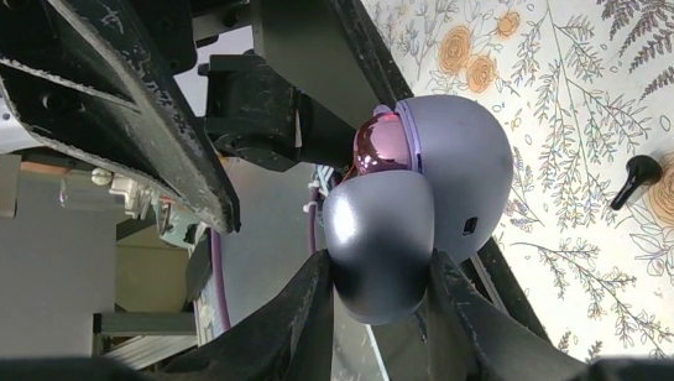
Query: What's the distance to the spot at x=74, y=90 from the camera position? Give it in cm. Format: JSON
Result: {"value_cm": 16.3}
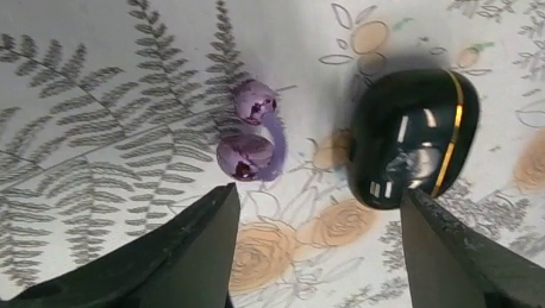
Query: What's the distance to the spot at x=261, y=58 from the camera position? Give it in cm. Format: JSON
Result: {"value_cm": 15.2}
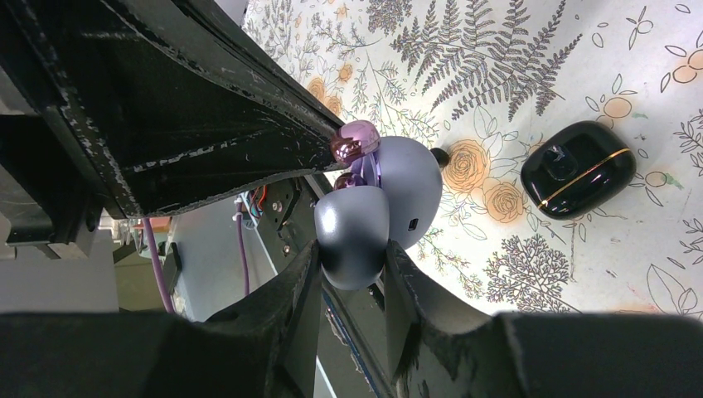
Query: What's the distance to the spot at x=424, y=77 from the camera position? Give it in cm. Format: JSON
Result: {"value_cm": 29.3}
